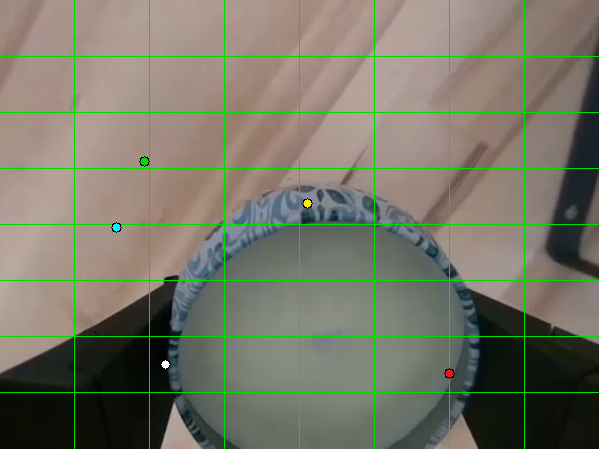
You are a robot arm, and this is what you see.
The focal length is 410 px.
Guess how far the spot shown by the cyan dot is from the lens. 16.5 cm
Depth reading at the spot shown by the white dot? 8.1 cm
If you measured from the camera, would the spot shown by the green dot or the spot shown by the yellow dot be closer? The spot shown by the yellow dot
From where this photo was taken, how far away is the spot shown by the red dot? 8.9 cm
